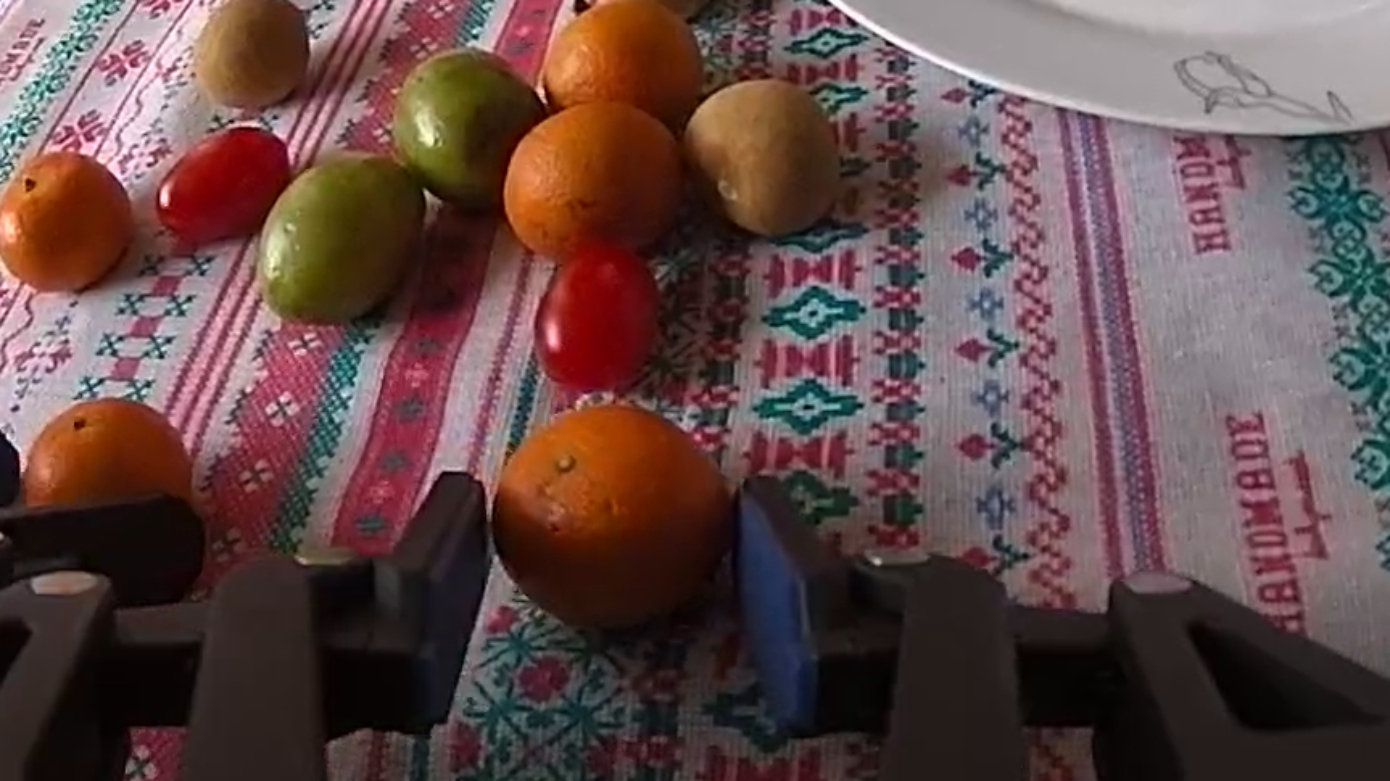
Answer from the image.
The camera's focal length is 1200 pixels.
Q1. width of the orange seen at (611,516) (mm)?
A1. 29

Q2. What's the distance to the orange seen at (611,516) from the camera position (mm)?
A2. 138

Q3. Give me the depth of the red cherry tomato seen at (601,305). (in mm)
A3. 194

